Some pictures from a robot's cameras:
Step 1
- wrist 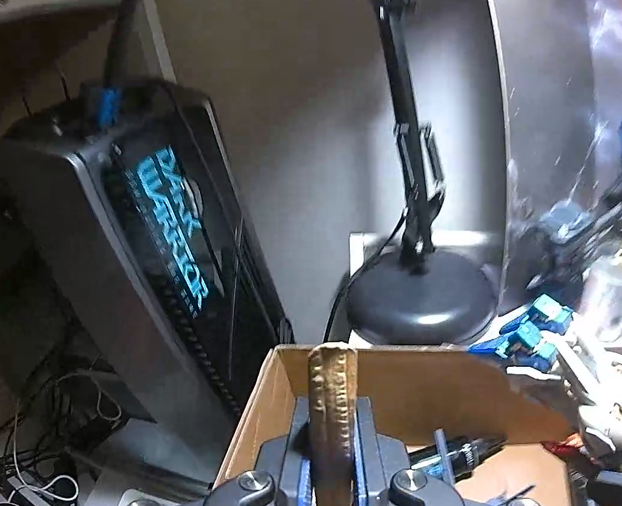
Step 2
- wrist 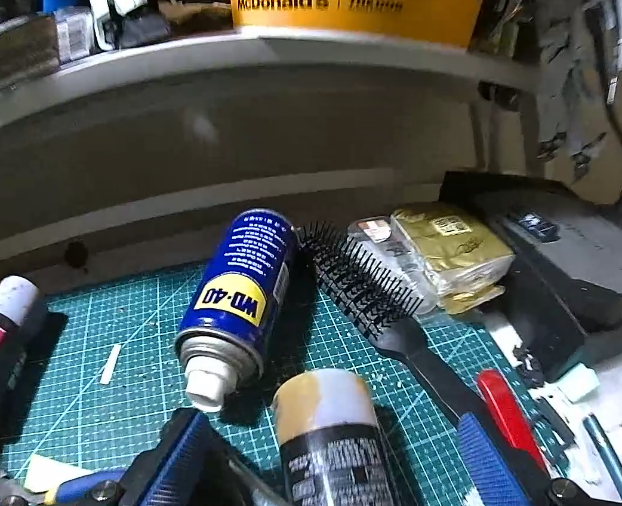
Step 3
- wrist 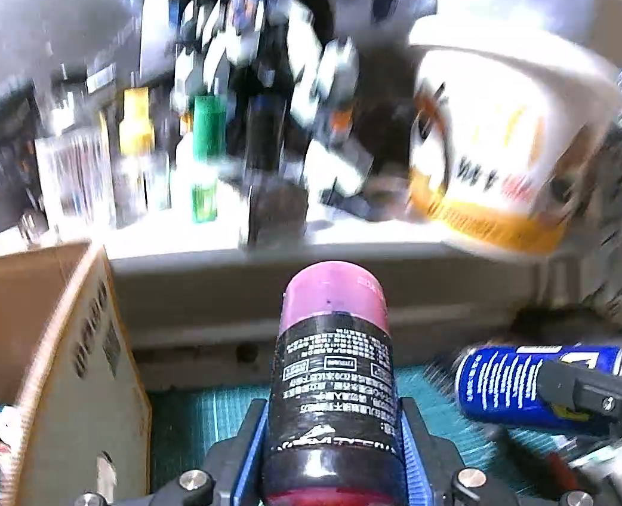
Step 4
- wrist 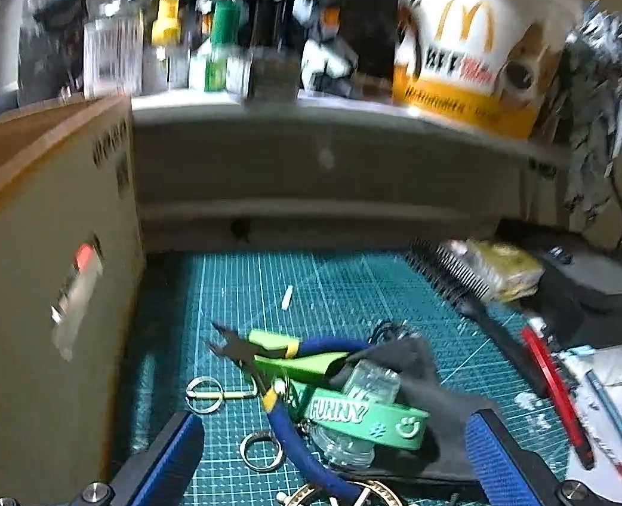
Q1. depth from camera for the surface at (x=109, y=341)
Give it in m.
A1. About 0.196 m.

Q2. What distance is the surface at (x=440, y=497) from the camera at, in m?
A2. About 0.158 m.

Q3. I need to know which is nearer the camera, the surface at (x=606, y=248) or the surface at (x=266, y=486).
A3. The surface at (x=266, y=486).

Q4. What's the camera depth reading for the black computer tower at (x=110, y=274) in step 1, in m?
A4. About 0.224 m.

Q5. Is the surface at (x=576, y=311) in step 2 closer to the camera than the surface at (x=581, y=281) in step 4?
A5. Yep.

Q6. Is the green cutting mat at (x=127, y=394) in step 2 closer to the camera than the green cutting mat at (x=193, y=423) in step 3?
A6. Yep.

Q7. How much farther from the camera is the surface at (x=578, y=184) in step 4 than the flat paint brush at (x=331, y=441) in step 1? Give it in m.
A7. 0.218 m.

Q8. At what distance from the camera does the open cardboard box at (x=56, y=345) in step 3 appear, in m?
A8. About 0.110 m.

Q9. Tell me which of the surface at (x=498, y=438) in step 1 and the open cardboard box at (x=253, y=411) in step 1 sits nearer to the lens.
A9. The open cardboard box at (x=253, y=411) in step 1.

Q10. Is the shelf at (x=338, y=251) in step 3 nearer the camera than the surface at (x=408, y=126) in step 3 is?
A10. Yep.

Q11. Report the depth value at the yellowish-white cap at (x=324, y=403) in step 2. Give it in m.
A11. About 0.121 m.

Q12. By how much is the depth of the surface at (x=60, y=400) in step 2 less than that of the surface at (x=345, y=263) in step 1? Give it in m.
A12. 0.311 m.

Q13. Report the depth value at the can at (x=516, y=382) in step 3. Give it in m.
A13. About 0.148 m.

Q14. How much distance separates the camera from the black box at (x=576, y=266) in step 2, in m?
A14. About 0.174 m.

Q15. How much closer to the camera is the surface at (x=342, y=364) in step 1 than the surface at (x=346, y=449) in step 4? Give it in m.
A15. 0.074 m.

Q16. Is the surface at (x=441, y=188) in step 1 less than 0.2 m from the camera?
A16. Nope.

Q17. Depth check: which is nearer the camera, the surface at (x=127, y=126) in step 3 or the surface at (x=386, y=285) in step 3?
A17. The surface at (x=127, y=126) in step 3.

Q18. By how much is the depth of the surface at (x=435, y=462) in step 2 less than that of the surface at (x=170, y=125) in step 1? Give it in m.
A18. 0.125 m.

